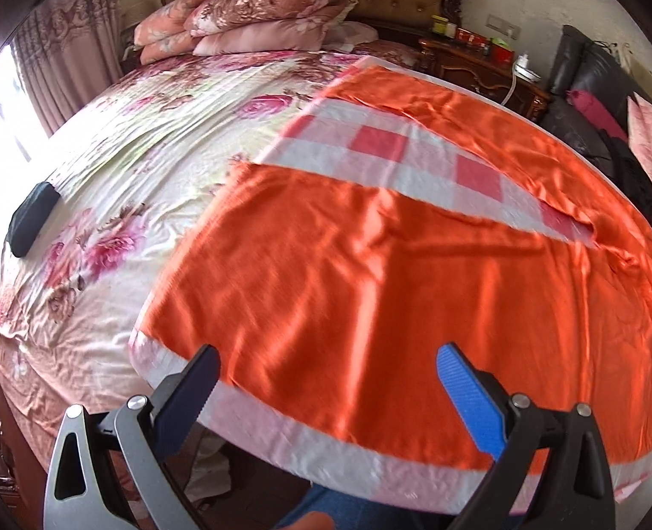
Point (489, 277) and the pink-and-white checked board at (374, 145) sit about seventeen centimetres from each other.
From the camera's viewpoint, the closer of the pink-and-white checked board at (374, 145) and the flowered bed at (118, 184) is the pink-and-white checked board.
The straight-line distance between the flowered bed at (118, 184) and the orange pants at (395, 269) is fifty-nine centimetres.
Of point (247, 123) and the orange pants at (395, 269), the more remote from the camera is point (247, 123).
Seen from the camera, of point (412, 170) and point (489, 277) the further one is point (412, 170).
